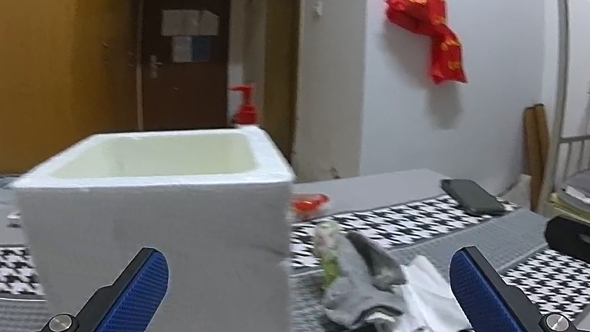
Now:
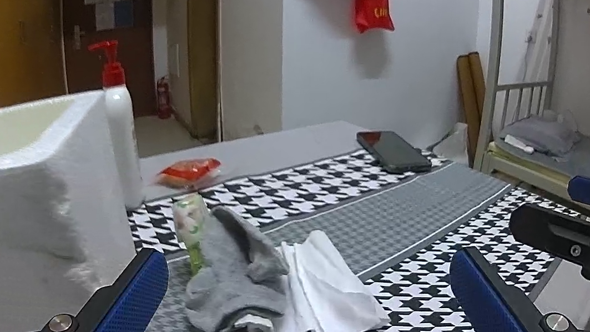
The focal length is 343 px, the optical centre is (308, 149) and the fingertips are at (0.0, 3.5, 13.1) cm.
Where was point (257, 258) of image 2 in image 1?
[384, 270]
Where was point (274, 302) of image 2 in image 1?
[397, 304]
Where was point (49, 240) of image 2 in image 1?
[274, 239]
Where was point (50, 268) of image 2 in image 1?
[264, 260]
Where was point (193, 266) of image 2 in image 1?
[328, 277]
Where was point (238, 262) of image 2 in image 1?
[366, 273]
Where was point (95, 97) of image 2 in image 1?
[261, 134]
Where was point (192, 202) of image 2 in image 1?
[332, 225]
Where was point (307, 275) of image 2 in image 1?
[414, 288]
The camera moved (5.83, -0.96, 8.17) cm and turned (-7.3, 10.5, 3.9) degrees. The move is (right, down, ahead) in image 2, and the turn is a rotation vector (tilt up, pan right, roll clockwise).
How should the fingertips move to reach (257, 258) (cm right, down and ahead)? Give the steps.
In image 1: (384, 270)
Lens distortion: too large to triangulate
Depth by eye ~ 24.4 cm
Right of the camera ~ -3.7 cm
Down from the camera ~ 8.1 cm
From the fingertips = (right, down, depth) - fingertips = (-3.7, 8.1, 24.4) - (0.0, 3.5, 13.1) = (-3.7, 4.6, 11.3) cm
Is that point where the fingertips would close? no
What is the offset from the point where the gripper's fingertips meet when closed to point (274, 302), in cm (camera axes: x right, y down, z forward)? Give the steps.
In image 1: (397, 304)
Lens distortion: too large to triangulate
Depth by eye ~ 22.5 cm
Right of the camera ~ -2.4 cm
Down from the camera ~ 10.8 cm
From the fingertips = (right, down, depth) - fingertips = (-2.4, 10.8, 22.5) - (0.0, 3.5, 13.1) = (-2.4, 7.3, 9.4) cm
Is that point where the fingertips would close? no
